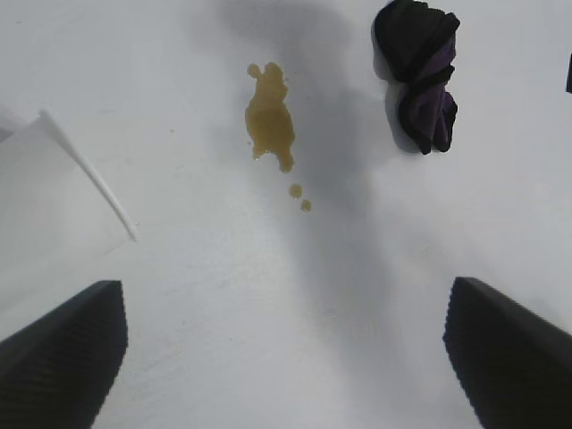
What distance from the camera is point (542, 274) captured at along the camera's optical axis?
44.8cm

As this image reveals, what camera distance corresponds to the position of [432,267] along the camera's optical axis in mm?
368

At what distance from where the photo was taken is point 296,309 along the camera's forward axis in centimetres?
29.4

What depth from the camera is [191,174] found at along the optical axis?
0.264 metres

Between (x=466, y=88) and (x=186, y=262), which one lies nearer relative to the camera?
(x=186, y=262)

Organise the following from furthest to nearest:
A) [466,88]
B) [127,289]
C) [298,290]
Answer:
[466,88] → [298,290] → [127,289]

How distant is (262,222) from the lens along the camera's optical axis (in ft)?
0.941

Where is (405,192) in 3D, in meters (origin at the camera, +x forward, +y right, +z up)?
(0.360, 0.088, 0.008)

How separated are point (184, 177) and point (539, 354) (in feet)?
0.690

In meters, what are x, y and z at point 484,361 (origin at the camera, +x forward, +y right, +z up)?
(0.105, 0.044, -0.036)

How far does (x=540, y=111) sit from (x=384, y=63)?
0.217 m

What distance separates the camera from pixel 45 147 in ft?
0.735

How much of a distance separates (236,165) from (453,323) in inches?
7.28

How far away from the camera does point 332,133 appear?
1.068 ft

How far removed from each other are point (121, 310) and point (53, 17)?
0.180m

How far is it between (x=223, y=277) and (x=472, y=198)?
0.243 m

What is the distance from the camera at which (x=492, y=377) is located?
4.01 inches

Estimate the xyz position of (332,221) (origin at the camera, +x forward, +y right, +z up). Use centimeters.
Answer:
(31.8, 2.8, -1.3)

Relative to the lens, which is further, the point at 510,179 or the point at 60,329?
the point at 510,179

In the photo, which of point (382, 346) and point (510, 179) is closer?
point (382, 346)

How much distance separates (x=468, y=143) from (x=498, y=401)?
0.340 metres

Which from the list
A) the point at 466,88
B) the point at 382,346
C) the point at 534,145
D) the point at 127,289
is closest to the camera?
the point at 127,289

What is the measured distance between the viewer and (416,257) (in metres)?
0.359
